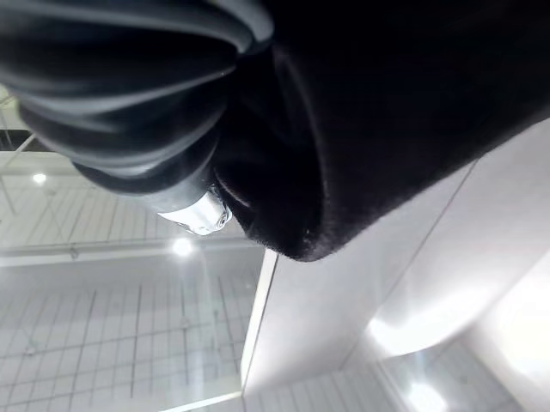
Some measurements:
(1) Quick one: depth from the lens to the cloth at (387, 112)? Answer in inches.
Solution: 2.2
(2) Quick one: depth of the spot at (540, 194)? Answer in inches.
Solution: 29.9
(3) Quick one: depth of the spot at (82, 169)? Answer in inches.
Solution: 2.4
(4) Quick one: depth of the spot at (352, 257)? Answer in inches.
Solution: 28.3
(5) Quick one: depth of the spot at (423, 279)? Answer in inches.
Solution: 34.9
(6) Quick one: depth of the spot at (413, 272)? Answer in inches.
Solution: 33.5
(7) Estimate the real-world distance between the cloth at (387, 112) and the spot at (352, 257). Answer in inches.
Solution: 27.9
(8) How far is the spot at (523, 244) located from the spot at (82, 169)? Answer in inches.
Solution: 50.7
